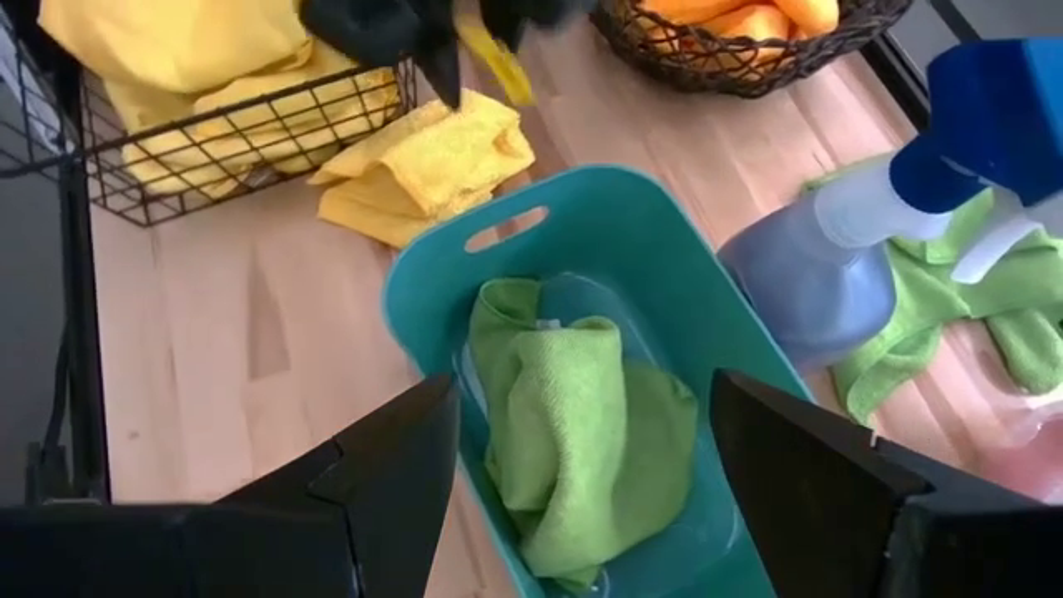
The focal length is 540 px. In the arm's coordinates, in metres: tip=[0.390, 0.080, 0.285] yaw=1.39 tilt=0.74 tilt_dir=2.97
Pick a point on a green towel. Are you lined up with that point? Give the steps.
Green towel: pixel (592, 416)
Where the gripper would land if lowered straight down: (564, 469)
Gap right in the image ≈ 0.016 m
Gap up in the image ≈ 0.026 m
Image right, in the arm's axes = (cos(yaw), sin(yaw)) = (cos(1.39), sin(1.39)) = (0.180, 0.984)
Image up, in the arm's axes = (-sin(yaw), cos(yaw)) = (-0.984, 0.180)
Move = gap right * image right + gap up * image up = 0.016 * (0.180, 0.984) + 0.026 * (-0.984, 0.180) = (-0.023, 0.020) m
New position = tip + move = (0.390, 0.080) + (-0.023, 0.020) = (0.367, 0.100) m
Distance to move = sqrt((-0.023)^2 + 0.020^2) = 0.030 m
Lined up (within 0.02 m)? 0.030 >= 0.02, so no
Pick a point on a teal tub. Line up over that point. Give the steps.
Teal tub: pixel (618, 254)
Where the gripper would land if lowered straight down: (564, 469)
Gap right in the image ≈ 0.045 m
Gap up in the image ≈ 0.161 m
Image right, in the arm's axes = (cos(yaw), sin(yaw)) = (cos(1.39), sin(1.39)) = (0.180, 0.984)
Image up, in the arm's axes = (-sin(yaw), cos(yaw)) = (-0.984, 0.180)
Move = gap right * image right + gap up * image up = 0.045 * (0.180, 0.984) + 0.161 * (-0.984, 0.180) = (-0.150, 0.073) m
New position = tip + move = (0.390, 0.080) + (-0.150, 0.073) = (0.240, 0.153) m
Distance to move = sqrt((-0.150)^2 + 0.073^2) = 0.167 m
Lined up already (within 0.02 m)? 0.167 >= 0.02, so no
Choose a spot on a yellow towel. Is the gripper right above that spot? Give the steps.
Yellow towel: pixel (426, 168)
Where the gripper would land if lowered straight down: (564, 469)
Gap right in the image ≈ -0.098 m
Gap up in the image ≈ 0.215 m
Image right, in the arm's axes = (cos(yaw), sin(yaw)) = (cos(1.39), sin(1.39)) = (0.180, 0.984)
Image up, in the arm's axes = (-sin(yaw), cos(yaw)) = (-0.984, 0.180)
Move = gap right * image right + gap up * image up = -0.098 * (0.180, 0.984) + 0.215 * (-0.984, 0.180) = (-0.229, -0.058) m
New position = tip + move = (0.390, 0.080) + (-0.229, -0.058) = (0.161, 0.022) m
Distance to move = sqrt((-0.229)^2 + (-0.058)^2) = 0.236 m
Lined up (within 0.02 m)? 0.236 >= 0.02, so no
